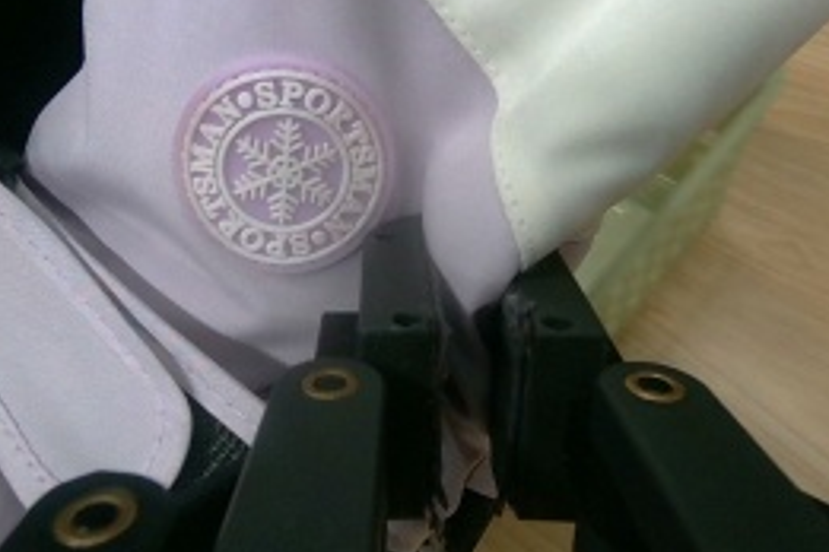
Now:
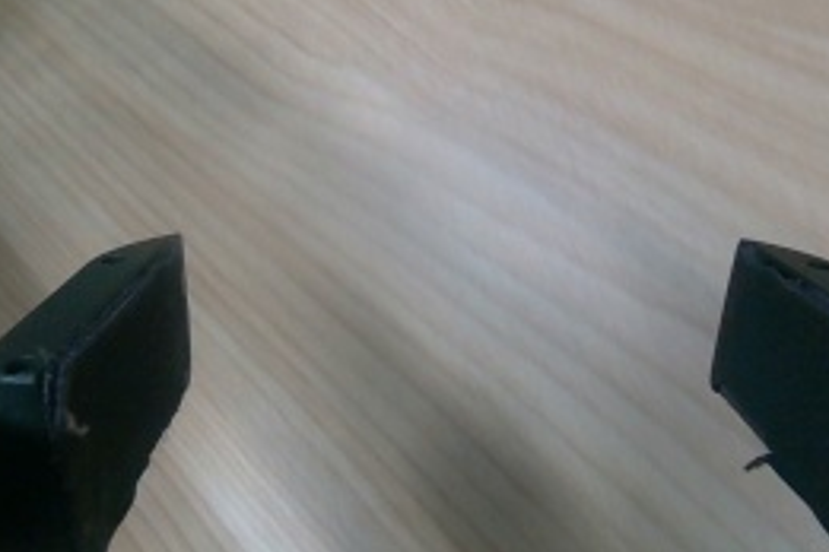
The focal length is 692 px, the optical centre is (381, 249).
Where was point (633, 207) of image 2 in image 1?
out of view
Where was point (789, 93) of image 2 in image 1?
out of view
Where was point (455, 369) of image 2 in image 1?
out of view
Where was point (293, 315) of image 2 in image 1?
out of view
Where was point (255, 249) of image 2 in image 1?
out of view
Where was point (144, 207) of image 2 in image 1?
out of view
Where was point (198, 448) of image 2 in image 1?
out of view
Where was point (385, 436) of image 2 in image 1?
out of view
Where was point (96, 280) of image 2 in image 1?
on the gripper
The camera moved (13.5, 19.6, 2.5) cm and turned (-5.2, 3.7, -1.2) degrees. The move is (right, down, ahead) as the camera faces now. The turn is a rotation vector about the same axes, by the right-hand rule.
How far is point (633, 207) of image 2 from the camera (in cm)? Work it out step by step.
Match in image 1: out of view, so can't triangulate
Depth by eye ≈ 16.2 cm
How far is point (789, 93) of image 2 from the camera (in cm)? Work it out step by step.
Match in image 1: out of view, so can't triangulate
Depth by eye ≈ 16.8 cm
